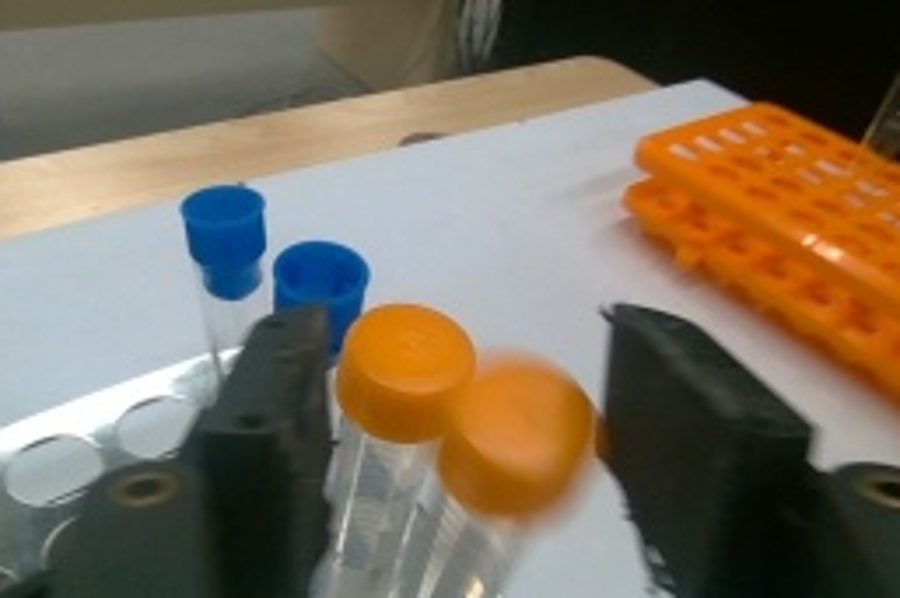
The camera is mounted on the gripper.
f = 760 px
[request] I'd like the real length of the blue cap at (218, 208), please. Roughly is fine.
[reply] roughly 22 mm
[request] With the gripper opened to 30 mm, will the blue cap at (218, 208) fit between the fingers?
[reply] yep
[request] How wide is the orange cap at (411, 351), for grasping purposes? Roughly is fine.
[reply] roughly 17 mm
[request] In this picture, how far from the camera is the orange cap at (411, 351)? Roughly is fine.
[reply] roughly 114 mm
